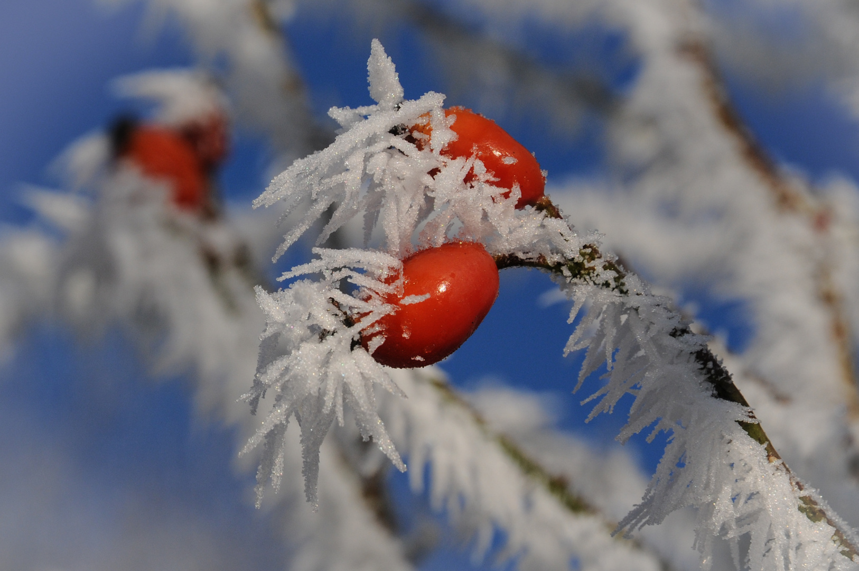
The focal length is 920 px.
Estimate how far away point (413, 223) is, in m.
0.092
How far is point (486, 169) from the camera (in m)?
0.095
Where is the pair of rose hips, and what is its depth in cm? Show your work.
Location: (454, 265)
Edge pixels: (410, 366), (505, 131)
Size in the image = sqrt((505 - 410)^2 + (366 - 131)^2) = 253 px
Physical size ≈ 2.4 cm
Distance = focal length * physical size / size in the image = 920 * 2.4 / 253 = 8.7 cm
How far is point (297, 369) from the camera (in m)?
0.086
